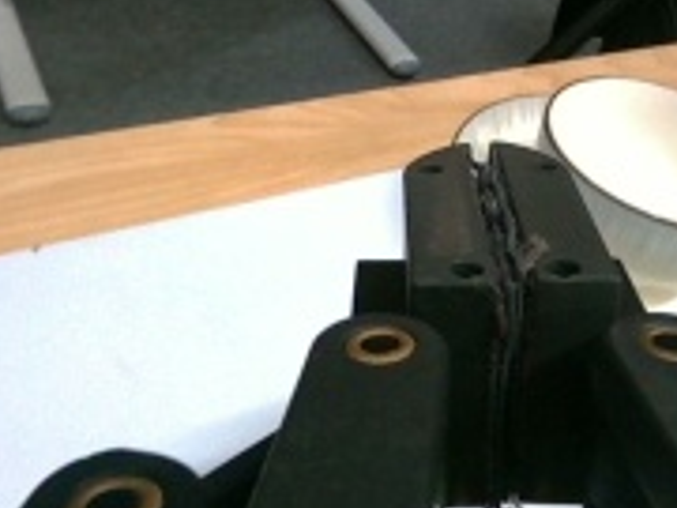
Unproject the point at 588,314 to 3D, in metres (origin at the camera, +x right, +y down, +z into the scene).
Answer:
(0.025, 0.006, 0.080)

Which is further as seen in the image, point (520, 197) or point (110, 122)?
point (110, 122)

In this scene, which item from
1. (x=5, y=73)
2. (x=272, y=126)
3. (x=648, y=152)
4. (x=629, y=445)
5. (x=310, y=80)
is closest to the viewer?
(x=629, y=445)

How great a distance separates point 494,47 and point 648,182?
1.512m

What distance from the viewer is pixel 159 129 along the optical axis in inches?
18.14

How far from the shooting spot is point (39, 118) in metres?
1.405

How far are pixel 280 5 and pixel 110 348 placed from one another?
1613 mm

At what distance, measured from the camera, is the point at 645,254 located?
337mm

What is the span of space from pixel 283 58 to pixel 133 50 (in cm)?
29.4

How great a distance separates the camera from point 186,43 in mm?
1645

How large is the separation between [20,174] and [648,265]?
0.994ft

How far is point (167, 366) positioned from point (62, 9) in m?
1.543

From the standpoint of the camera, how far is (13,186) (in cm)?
41.1

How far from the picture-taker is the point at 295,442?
63mm

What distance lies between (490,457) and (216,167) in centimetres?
37.3

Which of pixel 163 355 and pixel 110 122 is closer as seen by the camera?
pixel 163 355

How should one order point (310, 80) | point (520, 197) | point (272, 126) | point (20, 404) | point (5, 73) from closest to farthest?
point (520, 197) < point (20, 404) < point (272, 126) < point (5, 73) < point (310, 80)

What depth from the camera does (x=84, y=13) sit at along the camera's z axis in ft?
5.495

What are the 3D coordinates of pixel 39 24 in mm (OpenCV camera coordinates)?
(-585, -453, 1620)

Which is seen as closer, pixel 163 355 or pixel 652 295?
pixel 163 355

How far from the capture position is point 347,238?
39.0cm

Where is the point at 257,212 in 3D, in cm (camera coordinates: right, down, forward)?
(-3.8, -2.0, 39.4)

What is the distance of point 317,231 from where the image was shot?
1.286ft
